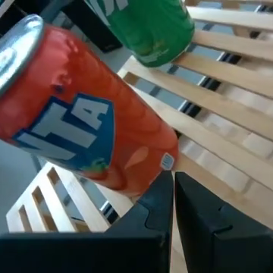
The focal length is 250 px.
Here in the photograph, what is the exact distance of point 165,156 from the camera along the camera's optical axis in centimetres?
16.8

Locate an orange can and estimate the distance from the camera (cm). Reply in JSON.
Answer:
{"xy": [80, 128], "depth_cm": 12.0}

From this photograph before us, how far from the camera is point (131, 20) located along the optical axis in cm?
19.5

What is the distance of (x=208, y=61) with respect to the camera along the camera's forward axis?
0.210 meters

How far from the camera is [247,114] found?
6.57 inches

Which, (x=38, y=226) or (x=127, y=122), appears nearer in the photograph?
(x=127, y=122)

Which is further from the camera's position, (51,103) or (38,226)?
(38,226)

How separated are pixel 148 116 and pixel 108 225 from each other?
9.5 cm

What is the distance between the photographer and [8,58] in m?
0.115

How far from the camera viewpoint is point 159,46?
215 millimetres

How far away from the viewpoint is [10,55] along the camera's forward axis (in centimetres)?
11.5

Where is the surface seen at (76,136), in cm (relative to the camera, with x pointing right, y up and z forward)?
(-2.9, 0.0, 12.1)

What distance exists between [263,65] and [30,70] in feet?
0.558

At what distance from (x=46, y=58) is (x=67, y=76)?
0.012 metres

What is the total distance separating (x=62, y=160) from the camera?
13.1 centimetres

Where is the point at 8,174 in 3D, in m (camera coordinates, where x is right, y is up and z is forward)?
(-1.262, -0.380, 2.493)

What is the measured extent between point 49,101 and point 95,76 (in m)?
0.026

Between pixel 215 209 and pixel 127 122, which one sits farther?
pixel 127 122
